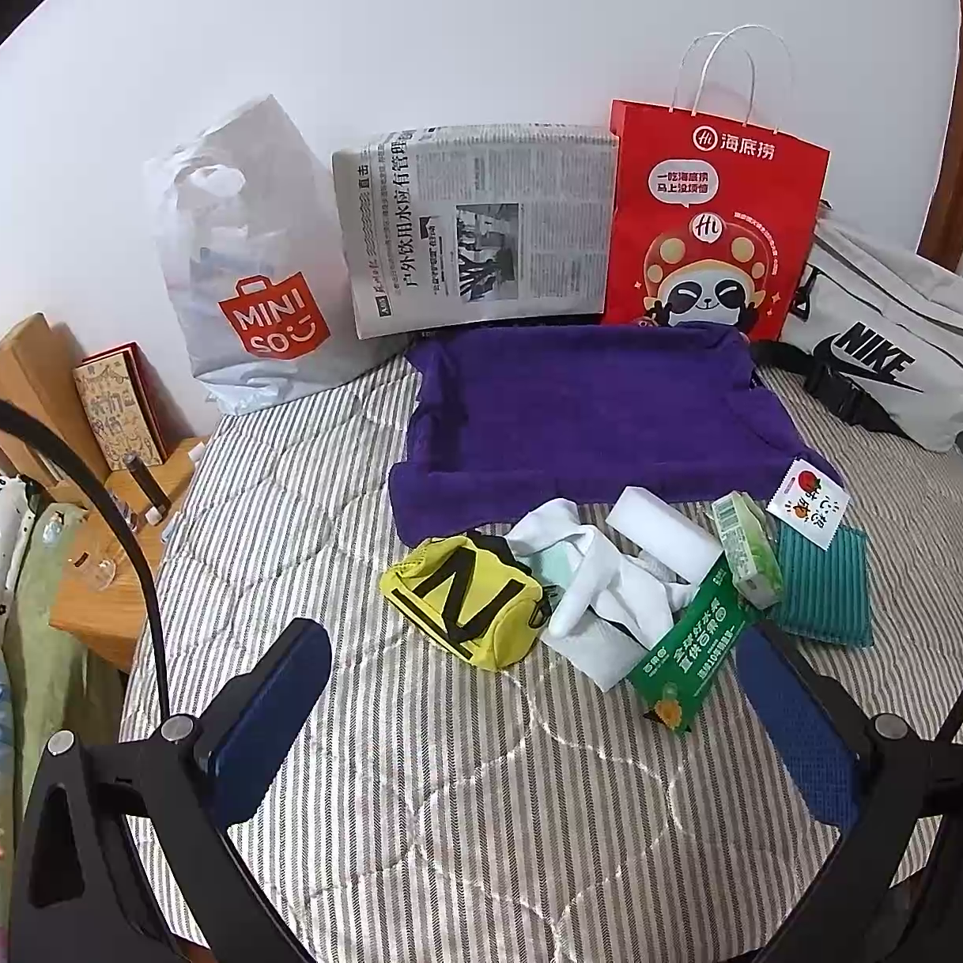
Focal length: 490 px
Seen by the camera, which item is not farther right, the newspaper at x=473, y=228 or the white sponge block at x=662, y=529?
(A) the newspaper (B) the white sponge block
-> (A) the newspaper
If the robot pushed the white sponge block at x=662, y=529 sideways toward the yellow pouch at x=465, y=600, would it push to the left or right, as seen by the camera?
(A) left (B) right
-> (A) left
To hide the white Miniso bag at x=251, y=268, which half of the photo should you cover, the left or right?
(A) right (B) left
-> (B) left
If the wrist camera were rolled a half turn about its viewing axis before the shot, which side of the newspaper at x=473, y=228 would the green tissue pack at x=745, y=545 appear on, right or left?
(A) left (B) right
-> (A) left
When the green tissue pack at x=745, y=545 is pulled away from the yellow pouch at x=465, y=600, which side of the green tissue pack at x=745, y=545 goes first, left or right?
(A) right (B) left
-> (A) right
